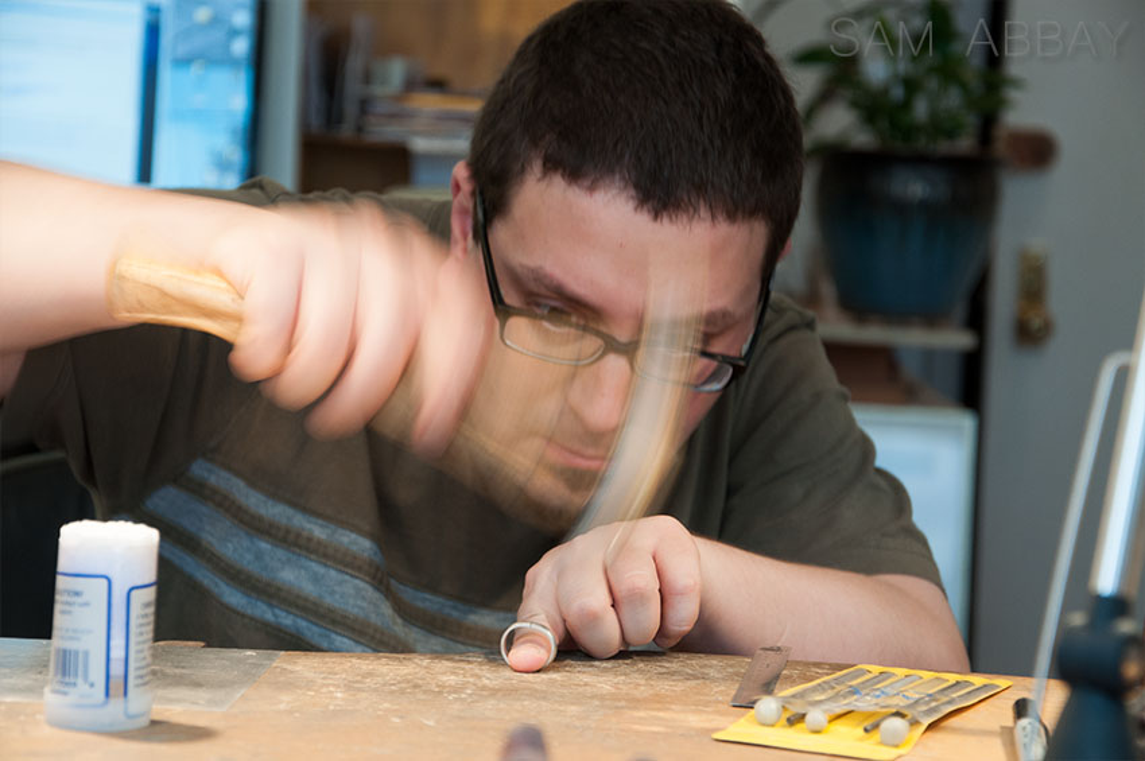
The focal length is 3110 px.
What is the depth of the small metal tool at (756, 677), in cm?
136.8
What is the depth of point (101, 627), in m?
1.27
